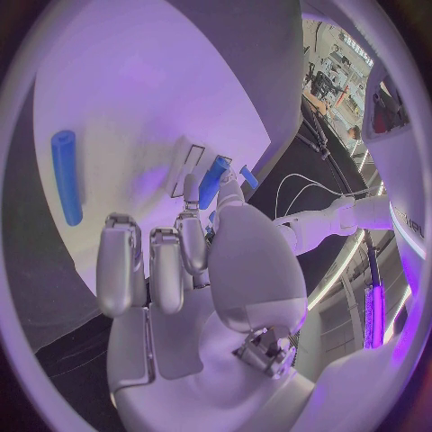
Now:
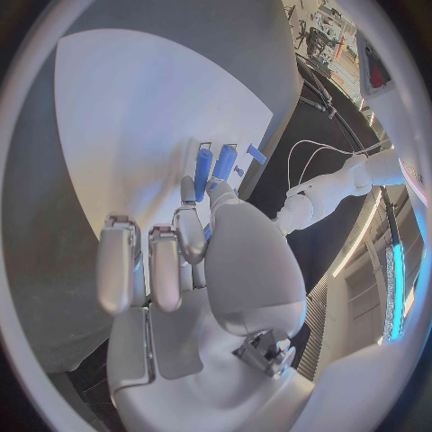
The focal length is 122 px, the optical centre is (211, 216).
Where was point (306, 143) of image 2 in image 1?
[297, 177]
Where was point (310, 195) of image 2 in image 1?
[295, 228]
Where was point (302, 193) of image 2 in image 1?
[288, 224]
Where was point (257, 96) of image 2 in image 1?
[260, 117]
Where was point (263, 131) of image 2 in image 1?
[258, 156]
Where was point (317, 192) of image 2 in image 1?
[302, 225]
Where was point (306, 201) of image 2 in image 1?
[290, 232]
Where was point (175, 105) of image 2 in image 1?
[171, 91]
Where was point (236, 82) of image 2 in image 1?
[242, 93]
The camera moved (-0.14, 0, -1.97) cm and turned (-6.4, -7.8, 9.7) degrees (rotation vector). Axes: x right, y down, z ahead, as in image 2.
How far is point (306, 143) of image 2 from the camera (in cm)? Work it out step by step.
Match in image 1: (297, 177)
Lens distortion: too large to triangulate
Depth: about 54.5 cm
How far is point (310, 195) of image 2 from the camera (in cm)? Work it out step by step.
Match in image 1: (295, 228)
Lens distortion: too large to triangulate
Depth: about 30.6 cm
